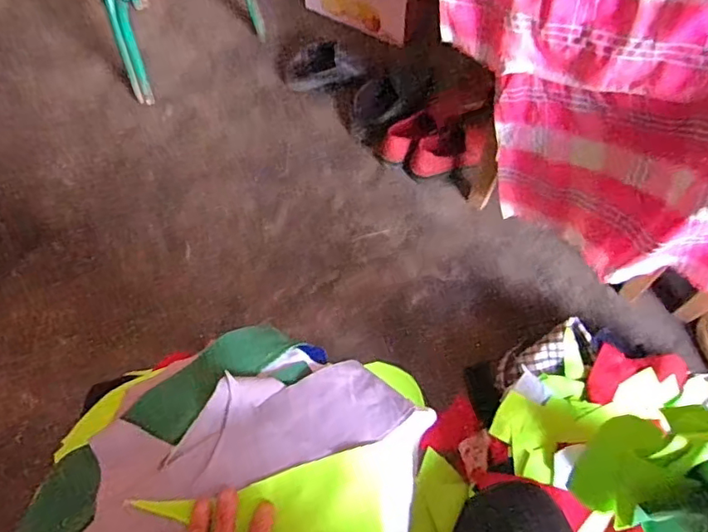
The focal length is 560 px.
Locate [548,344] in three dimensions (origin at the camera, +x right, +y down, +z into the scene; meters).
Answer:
(0.324, 0.132, 0.924)

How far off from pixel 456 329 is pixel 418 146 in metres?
0.391

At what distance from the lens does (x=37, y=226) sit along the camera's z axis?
1.133m

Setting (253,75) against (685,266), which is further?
(253,75)

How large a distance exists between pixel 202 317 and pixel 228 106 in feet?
1.652

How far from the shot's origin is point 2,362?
1.019 m

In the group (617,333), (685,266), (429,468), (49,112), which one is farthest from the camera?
(49,112)

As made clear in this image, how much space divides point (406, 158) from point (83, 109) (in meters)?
0.727

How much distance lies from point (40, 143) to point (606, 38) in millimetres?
1120

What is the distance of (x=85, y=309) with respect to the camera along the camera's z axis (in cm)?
105.7

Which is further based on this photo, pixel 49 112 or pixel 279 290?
pixel 49 112

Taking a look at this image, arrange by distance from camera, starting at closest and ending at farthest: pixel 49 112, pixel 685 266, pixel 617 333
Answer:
1. pixel 685 266
2. pixel 617 333
3. pixel 49 112

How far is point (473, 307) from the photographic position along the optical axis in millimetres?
1055

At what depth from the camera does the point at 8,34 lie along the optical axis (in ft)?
4.637

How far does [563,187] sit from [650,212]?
6.07 inches

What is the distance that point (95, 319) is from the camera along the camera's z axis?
1.054 m

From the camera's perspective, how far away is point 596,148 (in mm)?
847

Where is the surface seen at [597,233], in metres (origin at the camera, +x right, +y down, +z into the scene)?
(0.405, -0.054, 0.920)

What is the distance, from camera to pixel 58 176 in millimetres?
1188

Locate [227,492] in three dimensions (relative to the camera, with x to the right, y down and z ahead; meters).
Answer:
(-0.106, 0.192, 0.477)

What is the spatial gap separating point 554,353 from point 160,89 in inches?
39.68

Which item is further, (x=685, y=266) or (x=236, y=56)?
(x=236, y=56)

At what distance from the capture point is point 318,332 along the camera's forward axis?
1.069 m
